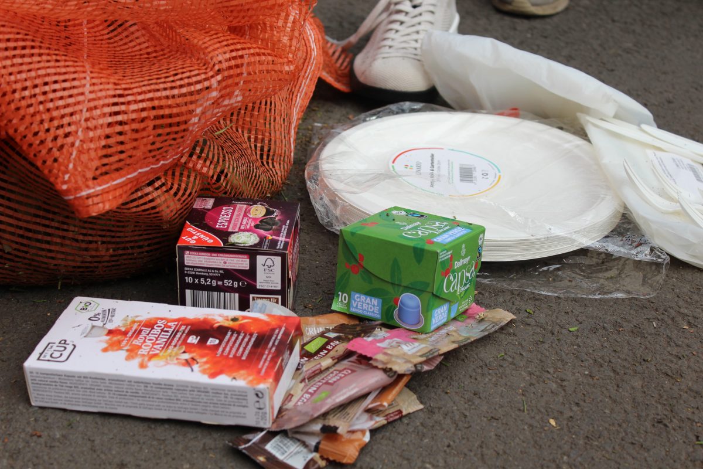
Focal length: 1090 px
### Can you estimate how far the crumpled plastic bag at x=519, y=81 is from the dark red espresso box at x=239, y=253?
Roughly 423 millimeters.

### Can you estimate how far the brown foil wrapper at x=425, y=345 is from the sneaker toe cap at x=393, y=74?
Roughly 458 millimeters.

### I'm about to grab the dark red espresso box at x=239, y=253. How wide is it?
Probably around 79 millimeters.

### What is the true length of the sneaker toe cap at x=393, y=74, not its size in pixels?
It's 83 millimeters long.

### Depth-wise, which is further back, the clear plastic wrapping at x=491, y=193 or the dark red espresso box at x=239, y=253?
the clear plastic wrapping

